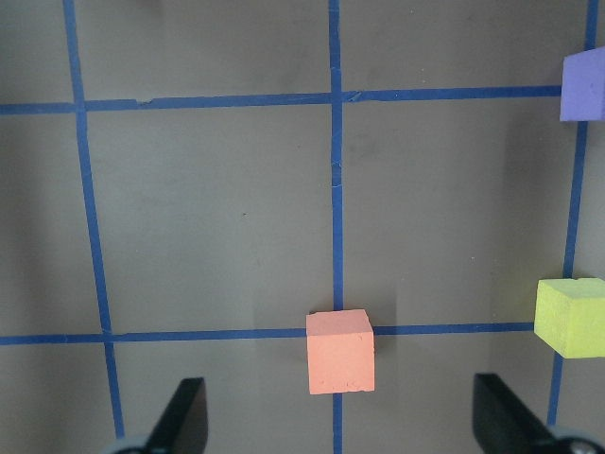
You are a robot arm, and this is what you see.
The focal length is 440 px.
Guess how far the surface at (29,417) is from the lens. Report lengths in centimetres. 48.6 centimetres
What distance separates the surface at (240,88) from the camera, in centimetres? 41.3 centimetres
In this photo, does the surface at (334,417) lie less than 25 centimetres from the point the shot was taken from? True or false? false
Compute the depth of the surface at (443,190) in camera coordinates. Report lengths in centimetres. 43.3 centimetres
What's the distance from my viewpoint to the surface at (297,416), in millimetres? 484 millimetres
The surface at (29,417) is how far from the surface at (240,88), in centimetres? 42.8 centimetres
